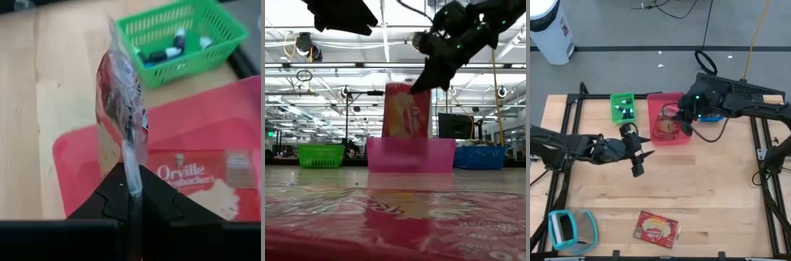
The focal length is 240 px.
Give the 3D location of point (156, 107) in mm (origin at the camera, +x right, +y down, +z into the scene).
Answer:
(28, -25, 266)

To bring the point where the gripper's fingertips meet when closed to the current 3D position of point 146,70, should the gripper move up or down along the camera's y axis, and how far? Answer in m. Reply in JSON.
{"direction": "up", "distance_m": 0.096}

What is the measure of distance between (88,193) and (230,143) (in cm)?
18.6

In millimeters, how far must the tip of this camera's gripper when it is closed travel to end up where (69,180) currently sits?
180

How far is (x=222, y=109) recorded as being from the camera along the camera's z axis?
0.999ft

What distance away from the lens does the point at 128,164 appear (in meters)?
0.092

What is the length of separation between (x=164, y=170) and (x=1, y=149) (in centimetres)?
22.1

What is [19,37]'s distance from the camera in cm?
42.6

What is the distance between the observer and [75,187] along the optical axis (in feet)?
0.896

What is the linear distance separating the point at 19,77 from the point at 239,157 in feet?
1.128

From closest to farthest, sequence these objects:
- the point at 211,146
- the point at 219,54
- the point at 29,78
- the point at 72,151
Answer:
the point at 72,151 < the point at 211,146 < the point at 219,54 < the point at 29,78

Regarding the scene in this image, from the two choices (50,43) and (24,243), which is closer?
(24,243)

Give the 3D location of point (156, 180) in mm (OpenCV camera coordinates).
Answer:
(9, 18, 86)

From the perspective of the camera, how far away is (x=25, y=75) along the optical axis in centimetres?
37.6

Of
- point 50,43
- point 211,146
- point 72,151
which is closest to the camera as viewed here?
point 72,151

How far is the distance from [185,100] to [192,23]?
0.651 ft

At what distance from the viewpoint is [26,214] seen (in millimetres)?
264

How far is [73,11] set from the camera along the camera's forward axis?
459 mm

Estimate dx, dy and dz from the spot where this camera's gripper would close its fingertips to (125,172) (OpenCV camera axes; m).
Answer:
(0.000, -0.003, -0.019)

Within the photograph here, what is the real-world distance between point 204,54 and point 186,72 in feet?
0.111

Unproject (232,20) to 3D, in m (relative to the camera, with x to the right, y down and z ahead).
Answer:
(0.138, -0.149, 0.334)

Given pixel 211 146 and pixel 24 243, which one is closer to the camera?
pixel 24 243

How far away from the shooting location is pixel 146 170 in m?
0.097

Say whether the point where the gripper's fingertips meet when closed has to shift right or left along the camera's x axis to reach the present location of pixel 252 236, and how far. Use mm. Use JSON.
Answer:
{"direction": "right", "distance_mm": 20}

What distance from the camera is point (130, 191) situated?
0.257 ft

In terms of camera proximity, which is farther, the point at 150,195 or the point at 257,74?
the point at 257,74

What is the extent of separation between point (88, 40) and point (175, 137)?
238 mm
